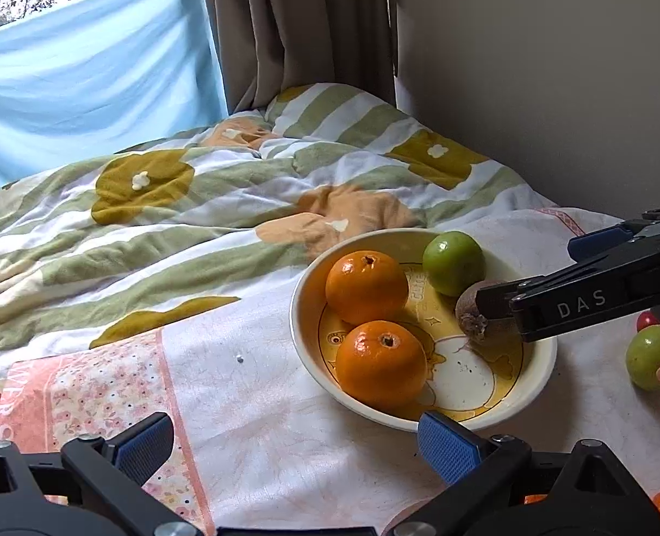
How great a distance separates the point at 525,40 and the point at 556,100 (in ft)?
0.584

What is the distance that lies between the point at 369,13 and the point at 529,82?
0.629 m

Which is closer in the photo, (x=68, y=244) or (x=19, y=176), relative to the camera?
(x=68, y=244)

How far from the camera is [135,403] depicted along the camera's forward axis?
10.42 inches

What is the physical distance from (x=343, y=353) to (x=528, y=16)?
104.1cm

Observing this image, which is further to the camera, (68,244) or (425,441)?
(68,244)

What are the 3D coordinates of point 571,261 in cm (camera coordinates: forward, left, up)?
(38.3, -26.1, 1.5)

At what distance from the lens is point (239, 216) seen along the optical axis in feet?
2.516

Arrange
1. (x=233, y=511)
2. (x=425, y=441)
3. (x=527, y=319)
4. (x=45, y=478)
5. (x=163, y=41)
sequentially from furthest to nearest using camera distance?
(x=163, y=41)
(x=233, y=511)
(x=527, y=319)
(x=425, y=441)
(x=45, y=478)

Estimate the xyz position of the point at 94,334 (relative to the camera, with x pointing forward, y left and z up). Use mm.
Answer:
(571, 380, -98)

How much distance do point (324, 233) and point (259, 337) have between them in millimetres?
413

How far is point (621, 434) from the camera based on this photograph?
22.8 cm

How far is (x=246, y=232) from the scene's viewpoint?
715 mm

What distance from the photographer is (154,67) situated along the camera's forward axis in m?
1.197

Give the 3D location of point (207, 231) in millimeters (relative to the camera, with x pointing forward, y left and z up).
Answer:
(737, 228, 73)

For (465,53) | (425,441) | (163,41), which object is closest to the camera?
(425,441)

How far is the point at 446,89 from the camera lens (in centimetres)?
119.9

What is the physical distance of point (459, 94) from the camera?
115.5 cm

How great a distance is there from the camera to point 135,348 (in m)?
0.308

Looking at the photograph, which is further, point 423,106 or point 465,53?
point 423,106

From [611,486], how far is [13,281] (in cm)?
91.6

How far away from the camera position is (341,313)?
0.961ft

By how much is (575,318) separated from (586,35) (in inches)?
36.64
